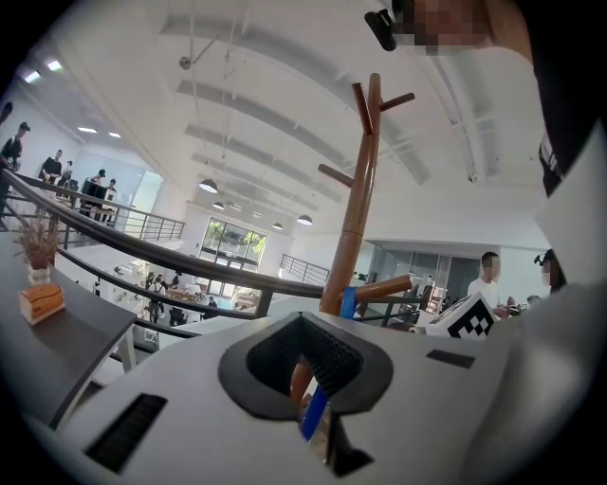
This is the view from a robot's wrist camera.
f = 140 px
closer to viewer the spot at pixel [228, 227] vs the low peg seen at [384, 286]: the low peg seen at [384, 286]
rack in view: yes
